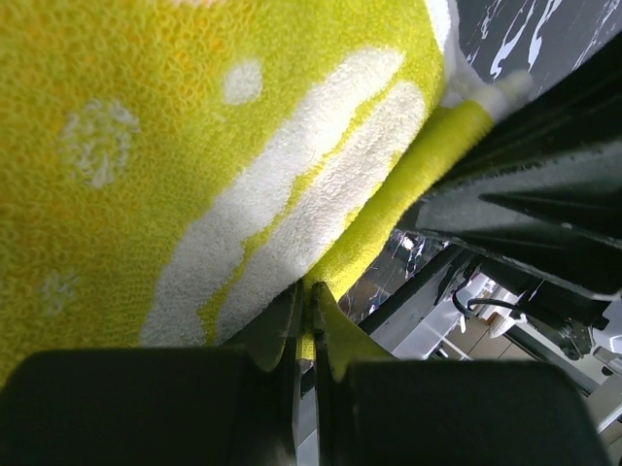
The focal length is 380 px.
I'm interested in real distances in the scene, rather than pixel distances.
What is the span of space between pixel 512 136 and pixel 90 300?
0.116 m

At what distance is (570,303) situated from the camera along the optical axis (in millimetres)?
382

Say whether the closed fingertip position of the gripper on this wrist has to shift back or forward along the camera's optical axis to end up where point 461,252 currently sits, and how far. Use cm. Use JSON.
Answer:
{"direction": "forward", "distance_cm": 24.9}

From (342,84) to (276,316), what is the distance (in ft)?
0.194

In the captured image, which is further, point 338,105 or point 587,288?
point 587,288

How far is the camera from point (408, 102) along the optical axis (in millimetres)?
106

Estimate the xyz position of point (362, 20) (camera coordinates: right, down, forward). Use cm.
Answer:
(1.1, -4.7, 8.2)

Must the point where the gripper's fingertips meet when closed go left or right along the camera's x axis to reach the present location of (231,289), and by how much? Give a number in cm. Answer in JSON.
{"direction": "left", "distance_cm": 1.9}

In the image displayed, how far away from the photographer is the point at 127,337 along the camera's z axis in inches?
3.10

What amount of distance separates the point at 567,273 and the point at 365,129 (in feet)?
0.279

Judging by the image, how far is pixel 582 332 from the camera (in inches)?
14.78

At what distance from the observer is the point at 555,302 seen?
15.40 inches

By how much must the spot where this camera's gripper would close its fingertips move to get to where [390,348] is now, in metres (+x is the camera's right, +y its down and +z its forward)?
(0.089, 0.105, 0.272)

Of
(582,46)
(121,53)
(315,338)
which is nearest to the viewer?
(121,53)

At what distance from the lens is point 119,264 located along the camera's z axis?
2.75 inches

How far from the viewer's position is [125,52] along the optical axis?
0.054 meters

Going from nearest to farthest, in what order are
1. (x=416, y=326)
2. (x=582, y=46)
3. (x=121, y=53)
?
(x=121, y=53), (x=582, y=46), (x=416, y=326)

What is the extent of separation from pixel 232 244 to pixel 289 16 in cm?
5.0

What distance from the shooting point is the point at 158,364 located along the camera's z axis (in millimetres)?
33

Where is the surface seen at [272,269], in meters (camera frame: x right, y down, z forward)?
(-0.011, 0.009, 0.106)

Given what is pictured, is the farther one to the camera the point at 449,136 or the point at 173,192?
the point at 449,136

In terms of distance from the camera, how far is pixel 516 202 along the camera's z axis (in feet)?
0.386

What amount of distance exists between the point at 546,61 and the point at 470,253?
0.223 m

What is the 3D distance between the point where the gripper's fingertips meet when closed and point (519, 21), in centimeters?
15.2

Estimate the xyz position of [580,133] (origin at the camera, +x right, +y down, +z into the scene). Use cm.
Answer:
(6.8, -2.6, 9.4)

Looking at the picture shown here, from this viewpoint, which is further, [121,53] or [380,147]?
[380,147]

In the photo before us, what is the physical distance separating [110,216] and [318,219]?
5.6 centimetres
